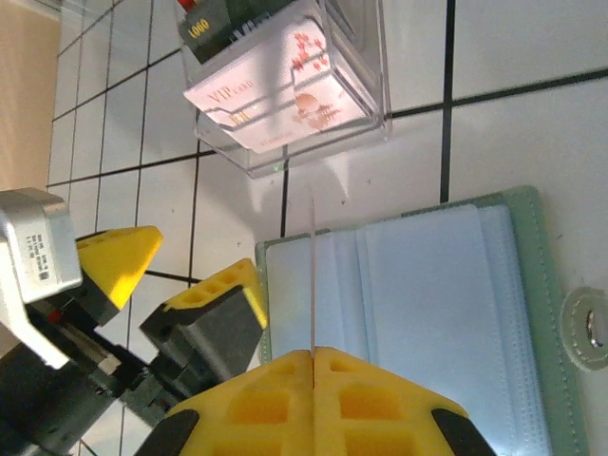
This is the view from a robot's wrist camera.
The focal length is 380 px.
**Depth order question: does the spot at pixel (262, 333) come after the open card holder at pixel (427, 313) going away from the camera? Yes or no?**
Yes.

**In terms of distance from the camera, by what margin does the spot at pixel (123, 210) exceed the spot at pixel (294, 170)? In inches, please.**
Approximately 6 inches.

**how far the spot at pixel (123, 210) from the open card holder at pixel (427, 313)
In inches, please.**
Approximately 13 inches.

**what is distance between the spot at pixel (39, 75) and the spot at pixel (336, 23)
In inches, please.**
Approximately 27 inches.

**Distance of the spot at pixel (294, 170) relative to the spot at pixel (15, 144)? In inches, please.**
Approximately 24 inches.

